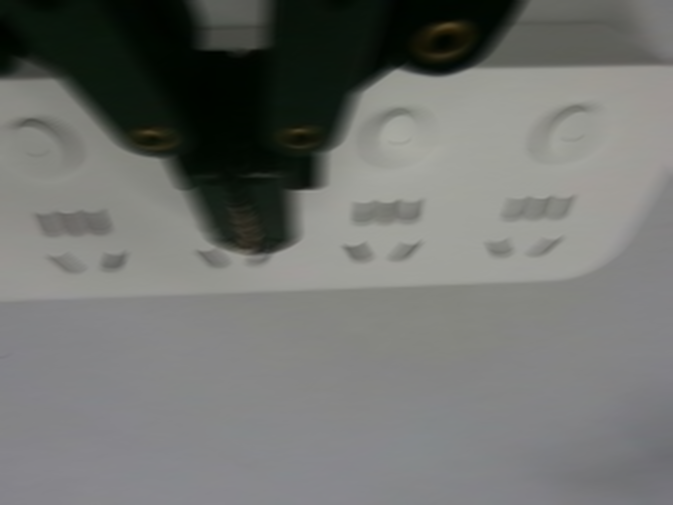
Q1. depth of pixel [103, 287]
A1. about 130 mm

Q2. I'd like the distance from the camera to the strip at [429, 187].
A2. about 118 mm

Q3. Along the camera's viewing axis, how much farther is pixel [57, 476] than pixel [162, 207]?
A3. about 154 mm

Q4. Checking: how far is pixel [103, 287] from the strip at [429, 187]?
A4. about 96 mm

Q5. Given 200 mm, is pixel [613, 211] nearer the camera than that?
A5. yep

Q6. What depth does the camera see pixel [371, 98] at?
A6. about 101 mm

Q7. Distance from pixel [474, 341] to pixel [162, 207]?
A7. about 157 mm

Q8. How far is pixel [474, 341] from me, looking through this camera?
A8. about 216 mm

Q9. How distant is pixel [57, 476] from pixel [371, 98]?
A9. about 300 mm

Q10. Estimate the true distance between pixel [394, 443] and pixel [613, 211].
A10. about 197 mm

